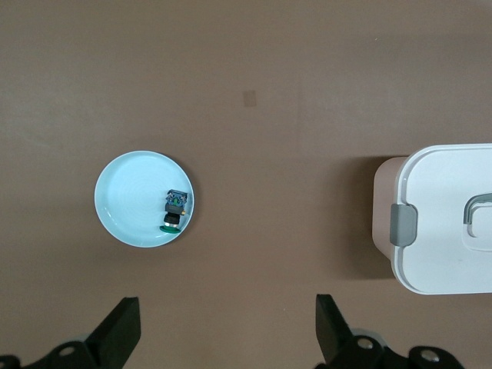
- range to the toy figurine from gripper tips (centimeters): 40.6
